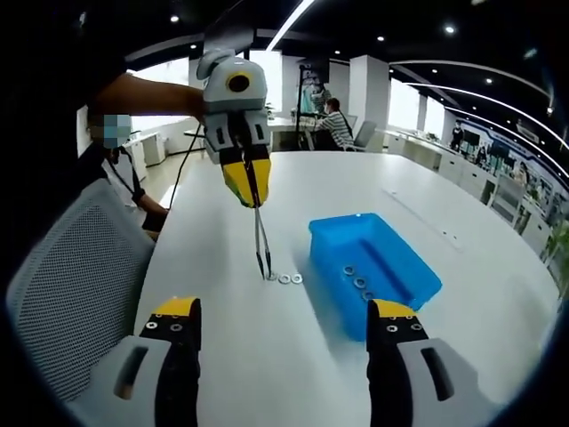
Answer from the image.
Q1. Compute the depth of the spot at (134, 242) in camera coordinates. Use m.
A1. Close to 0.240 meters.

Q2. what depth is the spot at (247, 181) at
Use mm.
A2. Roughly 176 millimeters from the viewpoint.

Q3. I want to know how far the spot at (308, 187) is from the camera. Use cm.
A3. 49.3 centimeters.

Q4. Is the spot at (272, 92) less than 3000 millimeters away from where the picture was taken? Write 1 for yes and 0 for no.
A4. 0

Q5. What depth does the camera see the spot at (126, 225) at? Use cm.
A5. Looks like 22.9 centimeters.

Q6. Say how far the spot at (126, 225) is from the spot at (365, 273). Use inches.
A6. approx 15.1 inches

